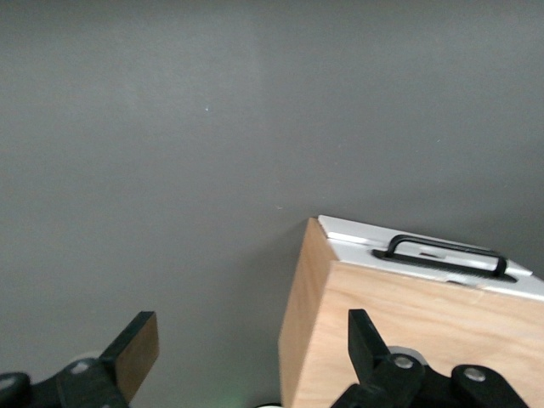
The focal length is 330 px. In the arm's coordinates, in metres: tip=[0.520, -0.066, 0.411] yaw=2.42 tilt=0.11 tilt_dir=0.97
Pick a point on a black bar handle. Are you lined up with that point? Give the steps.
Black bar handle: pixel (499, 272)
Spot straight below the gripper: (265, 195)
Gap right in the picture ~ 0.328 m
Gap up in the picture ~ -0.093 m
Picture right, in the arm's axes = (cos(yaw), sin(yaw)) = (cos(2.42), sin(2.42)) = (-0.751, 0.661)
Picture up, in the arm's axes = (-sin(yaw), cos(yaw)) = (-0.661, -0.751)
Move = gap right * picture right + gap up * picture up = 0.328 * (-0.751, 0.661) + (-0.093) * (-0.661, -0.751) = (-0.185, 0.287) m
Target = tip + move = (0.520, -0.066) + (-0.185, 0.287) = (0.335, 0.221) m
Distance to move = sqrt((-0.185)**2 + 0.287**2) = 0.341 m
Lined up (within 0.02 m)? 0.341 >= 0.02, so no
